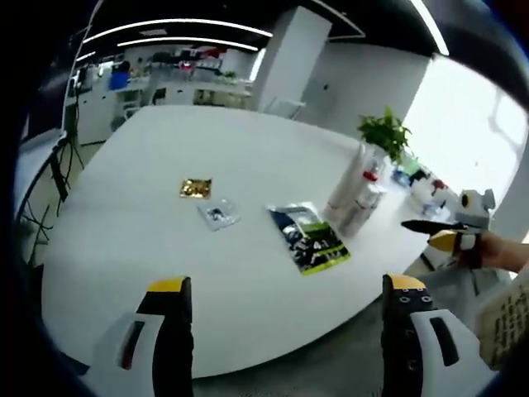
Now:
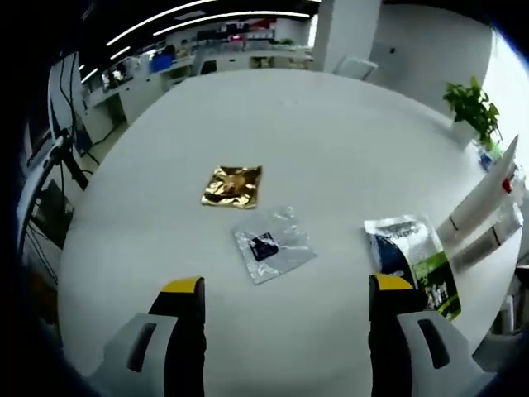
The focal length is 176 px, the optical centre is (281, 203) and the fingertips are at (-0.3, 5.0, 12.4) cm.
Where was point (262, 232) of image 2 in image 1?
[214, 208]
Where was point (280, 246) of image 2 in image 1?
[224, 214]
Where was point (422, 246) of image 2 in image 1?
[308, 218]
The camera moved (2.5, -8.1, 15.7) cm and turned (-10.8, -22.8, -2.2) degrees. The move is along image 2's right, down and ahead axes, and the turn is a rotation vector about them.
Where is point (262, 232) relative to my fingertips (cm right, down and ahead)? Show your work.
In image 1: (214, 208)
Lens distortion: small
Without the rotation = (214, 208) rotated by (10.8, 22.8, 2.2) degrees = (287, 174)
Parallax in y = 174 − 232 = -58 px
Pixels from centre = 174 − 203 = -29 px
Depth = (focal length × move down − pixels from centre × move ahead) / parallax = (176 × (-8.1) − (-29) × 15.7) / (-58) = (-1425.6 − (-455.3)) / (-58) = -970.3 / (-58) = 16.7 cm
Right of the camera = (x − centre x) × depth / focal length = (262 − 281) × 16.7 / 176 = -1.8 cm
Down from the camera = (y − centre y) × depth / focal length = (232 − 203) × 16.7 / 176 = 2.8 cm
Offset = (right, down, depth) − fingertips = (-1.8, 2.8, 16.7) − (-0.3, 5.0, 12.4) = (-1.5, -2.2, 4.3) cm
Is that point where the fingertips would close? no
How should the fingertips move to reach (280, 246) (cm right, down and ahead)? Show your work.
In image 1: (224, 214)
Lens distortion: small
Without the rotation = (224, 214) rotated by (10.8, 22.8, 2.2) degrees = (296, 180)
Parallax in y = 180 − 246 = -66 px
Pixels from centre = 180 − 203 = -23 px
Depth = (focal length × move down − pixels from centre × move ahead) / parallax = (176 × (-8.1) − (-23) × 15.7) / (-66) = (-1425.6 − (-361.1)) / (-66) = -1064.5 / (-66) = 16.1 cm
Right of the camera = (x − centre x) × depth / focal length = (280 − 281) × 16.1 / 176 = -0.1 cm
Down from the camera = (y − centre y) × depth / focal length = (246 − 203) × 16.1 / 176 = 3.9 cm
Offset = (right, down, depth) − fingertips = (-0.1, 3.9, 16.1) − (-0.3, 5.0, 12.4) = (0.2, -1.1, 3.7) cm
Is that point where the fingertips would close? no
